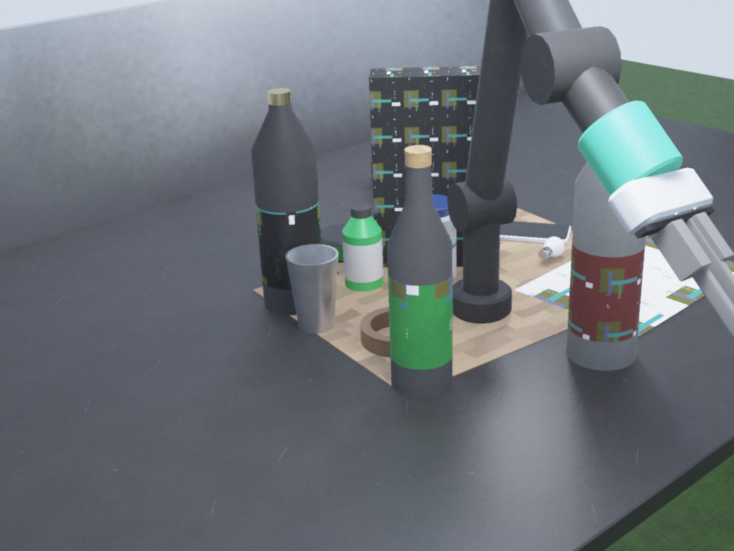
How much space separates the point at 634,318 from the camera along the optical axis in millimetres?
1273

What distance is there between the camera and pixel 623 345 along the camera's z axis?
1.279 m

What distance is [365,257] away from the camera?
1.495 meters

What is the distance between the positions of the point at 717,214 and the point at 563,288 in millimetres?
408

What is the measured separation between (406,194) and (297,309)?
11.99 inches

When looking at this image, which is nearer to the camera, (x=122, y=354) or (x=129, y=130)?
(x=122, y=354)

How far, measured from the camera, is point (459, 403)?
123.3cm

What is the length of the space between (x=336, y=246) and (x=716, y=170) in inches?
31.42

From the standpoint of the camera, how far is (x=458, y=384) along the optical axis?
4.172 feet

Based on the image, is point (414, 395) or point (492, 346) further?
point (492, 346)

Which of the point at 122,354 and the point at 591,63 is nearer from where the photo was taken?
the point at 591,63

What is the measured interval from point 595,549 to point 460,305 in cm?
46.9

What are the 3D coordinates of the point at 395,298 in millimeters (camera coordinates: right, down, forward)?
(33, 26, 1204)

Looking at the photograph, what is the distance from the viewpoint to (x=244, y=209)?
6.061 ft

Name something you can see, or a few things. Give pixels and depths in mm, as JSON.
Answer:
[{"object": "phone", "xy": [534, 232], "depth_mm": 1679}, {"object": "cup", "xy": [314, 285], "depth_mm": 1366}]

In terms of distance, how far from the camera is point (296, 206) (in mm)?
1391

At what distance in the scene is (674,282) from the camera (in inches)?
59.39

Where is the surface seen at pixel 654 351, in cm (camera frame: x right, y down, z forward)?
(37.1, 9.7, 133.0)
